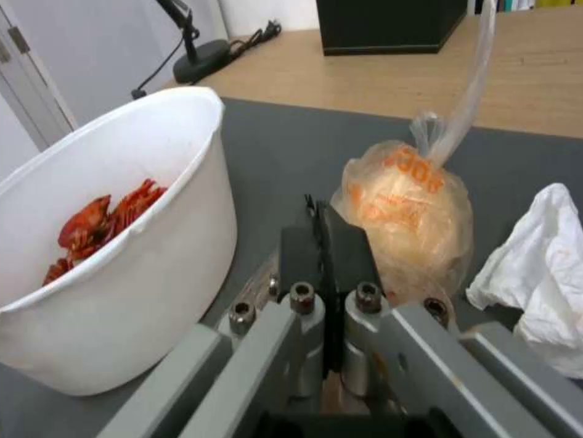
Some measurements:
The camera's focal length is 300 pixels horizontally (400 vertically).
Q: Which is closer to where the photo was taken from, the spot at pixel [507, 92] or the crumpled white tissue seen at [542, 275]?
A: the crumpled white tissue seen at [542, 275]
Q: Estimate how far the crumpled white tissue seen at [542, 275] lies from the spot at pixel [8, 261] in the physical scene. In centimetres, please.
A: 39.4 cm
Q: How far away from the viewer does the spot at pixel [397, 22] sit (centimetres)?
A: 46.0 cm
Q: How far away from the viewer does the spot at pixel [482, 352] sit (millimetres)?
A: 71 mm
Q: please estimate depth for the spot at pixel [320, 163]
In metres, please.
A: 0.333 m
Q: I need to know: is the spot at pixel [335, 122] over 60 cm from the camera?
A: no
